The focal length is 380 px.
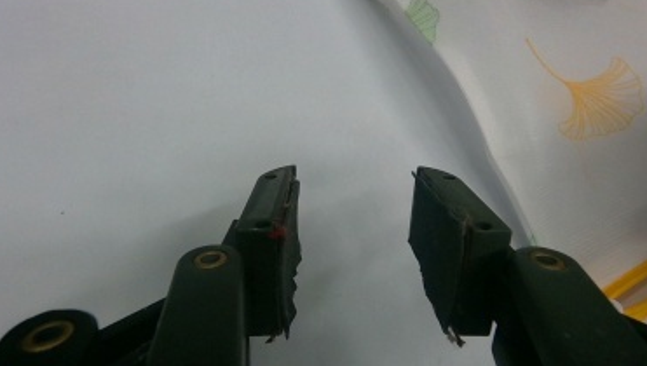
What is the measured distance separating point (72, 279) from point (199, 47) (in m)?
0.116

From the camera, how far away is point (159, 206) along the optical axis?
14.5 centimetres

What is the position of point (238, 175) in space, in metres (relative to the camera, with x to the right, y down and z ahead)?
(-0.035, -0.003, 0.156)

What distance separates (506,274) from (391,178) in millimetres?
96

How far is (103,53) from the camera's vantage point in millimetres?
173

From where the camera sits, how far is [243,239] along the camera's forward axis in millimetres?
76

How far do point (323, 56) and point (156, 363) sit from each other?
0.168 m

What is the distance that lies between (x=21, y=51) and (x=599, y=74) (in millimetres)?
288

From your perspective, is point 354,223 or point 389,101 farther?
point 389,101

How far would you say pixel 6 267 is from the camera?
0.128m

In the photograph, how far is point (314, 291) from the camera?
139 millimetres

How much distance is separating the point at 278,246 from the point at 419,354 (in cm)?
8.7

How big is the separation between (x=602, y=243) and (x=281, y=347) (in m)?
0.144

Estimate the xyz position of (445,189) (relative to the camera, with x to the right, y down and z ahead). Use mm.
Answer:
(30, 1, 92)

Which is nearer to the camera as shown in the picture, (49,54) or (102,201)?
(102,201)

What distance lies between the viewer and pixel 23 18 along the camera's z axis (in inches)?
6.92

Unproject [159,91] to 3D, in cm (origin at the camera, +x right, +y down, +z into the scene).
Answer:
(-7.3, -4.1, 16.9)

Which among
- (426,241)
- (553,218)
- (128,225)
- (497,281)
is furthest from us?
(553,218)

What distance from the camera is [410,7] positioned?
17.7 centimetres

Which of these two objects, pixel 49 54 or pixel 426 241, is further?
pixel 49 54

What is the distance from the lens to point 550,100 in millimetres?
192

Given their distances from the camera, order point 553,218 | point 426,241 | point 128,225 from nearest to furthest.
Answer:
1. point 426,241
2. point 128,225
3. point 553,218

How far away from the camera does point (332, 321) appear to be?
136 mm
